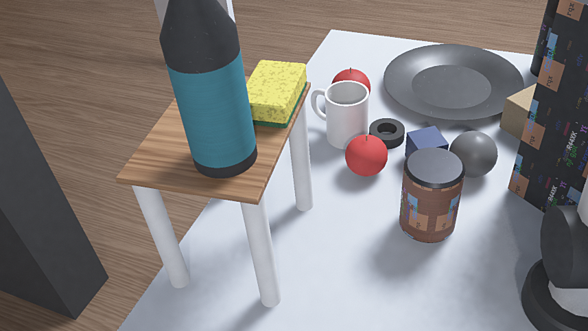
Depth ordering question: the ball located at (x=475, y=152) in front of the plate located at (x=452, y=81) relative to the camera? Yes.
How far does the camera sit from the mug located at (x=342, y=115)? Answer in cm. 80.1 centimetres.
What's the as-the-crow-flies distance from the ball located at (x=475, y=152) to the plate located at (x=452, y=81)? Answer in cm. 26.4 centimetres.
